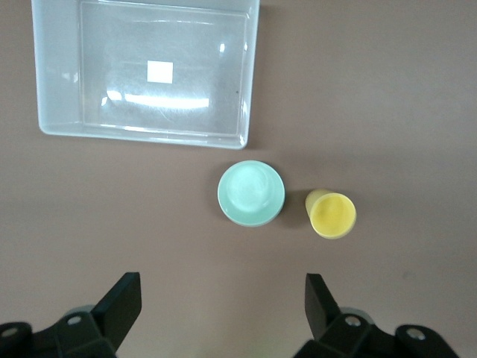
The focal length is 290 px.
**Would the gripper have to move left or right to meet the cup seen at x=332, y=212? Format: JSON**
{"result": "right"}

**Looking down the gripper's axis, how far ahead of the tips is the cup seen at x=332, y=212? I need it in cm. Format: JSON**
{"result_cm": 35.2}

